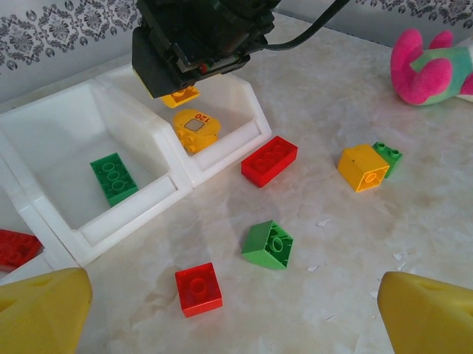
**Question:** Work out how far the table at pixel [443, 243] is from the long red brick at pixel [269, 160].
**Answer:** 18.8 centimetres.

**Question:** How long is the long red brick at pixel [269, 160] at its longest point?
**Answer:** 6.8 centimetres.

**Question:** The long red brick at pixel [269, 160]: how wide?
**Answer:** 3.6 centimetres.

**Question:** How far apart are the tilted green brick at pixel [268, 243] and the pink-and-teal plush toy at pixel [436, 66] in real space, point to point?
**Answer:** 31.5 centimetres.

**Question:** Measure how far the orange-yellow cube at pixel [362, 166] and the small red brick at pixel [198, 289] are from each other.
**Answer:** 20.6 centimetres.

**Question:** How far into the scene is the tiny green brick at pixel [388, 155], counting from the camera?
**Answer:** 31.7 centimetres.

